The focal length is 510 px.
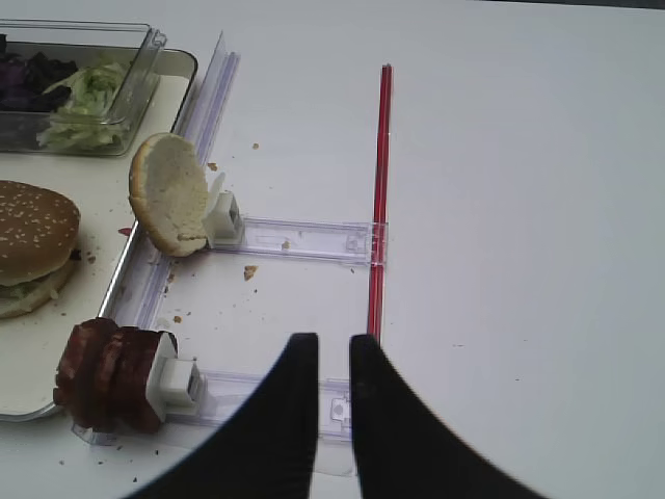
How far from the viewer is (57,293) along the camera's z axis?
14.53 inches

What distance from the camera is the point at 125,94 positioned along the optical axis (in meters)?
0.444

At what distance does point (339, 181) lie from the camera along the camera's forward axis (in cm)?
44.4

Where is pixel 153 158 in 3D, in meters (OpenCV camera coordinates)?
(-0.124, -0.051, 0.347)

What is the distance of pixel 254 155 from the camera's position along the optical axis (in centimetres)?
46.2

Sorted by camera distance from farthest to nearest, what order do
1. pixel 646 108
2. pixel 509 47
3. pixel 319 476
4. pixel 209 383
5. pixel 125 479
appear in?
pixel 509 47, pixel 646 108, pixel 209 383, pixel 125 479, pixel 319 476

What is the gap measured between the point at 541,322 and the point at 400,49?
0.335 meters

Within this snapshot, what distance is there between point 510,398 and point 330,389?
0.904 ft

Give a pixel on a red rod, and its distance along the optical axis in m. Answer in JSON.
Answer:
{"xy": [381, 199], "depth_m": 0.433}

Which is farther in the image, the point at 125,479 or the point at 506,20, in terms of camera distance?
the point at 506,20

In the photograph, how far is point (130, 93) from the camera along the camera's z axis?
453 mm

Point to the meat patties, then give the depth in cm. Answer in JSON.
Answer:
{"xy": [109, 375], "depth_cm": 28.2}

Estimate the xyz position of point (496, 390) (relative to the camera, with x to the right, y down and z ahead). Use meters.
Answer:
(0.106, 0.103, 0.338)

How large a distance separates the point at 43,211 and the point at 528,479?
1.174 feet

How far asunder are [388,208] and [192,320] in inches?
7.09

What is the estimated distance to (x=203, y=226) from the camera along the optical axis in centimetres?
36.6

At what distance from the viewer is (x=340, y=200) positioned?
16.99 inches

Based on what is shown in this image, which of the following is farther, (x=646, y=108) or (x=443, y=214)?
(x=646, y=108)

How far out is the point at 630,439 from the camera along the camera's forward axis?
0.321 meters
